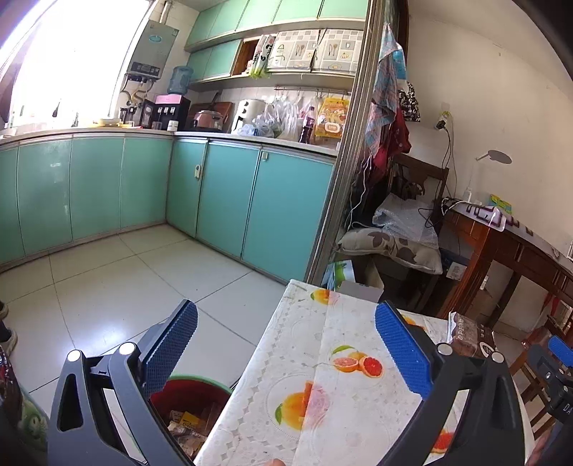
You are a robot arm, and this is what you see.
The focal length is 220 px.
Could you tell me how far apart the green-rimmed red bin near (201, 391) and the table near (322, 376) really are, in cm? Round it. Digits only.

32

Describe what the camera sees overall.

It's a kitchen with teal cabinets along the counter, appliances and bags stored above, and a pale tiled floor. A table with a fruit-patterned cover is in the foreground, with a cluttered chair and a dark wooden desk behind it on the right. Blue and black gripper fingers show along the bottom.

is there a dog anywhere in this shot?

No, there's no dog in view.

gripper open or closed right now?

Open

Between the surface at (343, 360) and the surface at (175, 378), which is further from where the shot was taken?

surface at (175, 378)

